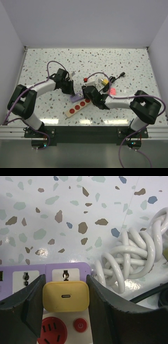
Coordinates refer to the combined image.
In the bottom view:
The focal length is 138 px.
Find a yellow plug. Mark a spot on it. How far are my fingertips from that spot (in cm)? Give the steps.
Where the fingertips would meet: pixel (65, 278), depth ≈ 14.9 cm
Yellow plug: pixel (66, 299), depth ≈ 12.4 cm
Ahead = object depth − fingertip depth = 12.4 − 14.9 = -2.5 cm
Right of the fingertips ≈ 0.1 cm
Down from the fingertips ≈ 1.6 cm
Straight-line distance = √(ahead² + right² + down²) = √((-2.5)² + 0.1² + 1.6²) = 3.0 cm
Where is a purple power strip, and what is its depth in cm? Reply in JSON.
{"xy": [8, 278], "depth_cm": 17.0}
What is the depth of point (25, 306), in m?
0.077
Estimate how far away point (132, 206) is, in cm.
21.3
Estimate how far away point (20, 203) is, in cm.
21.8
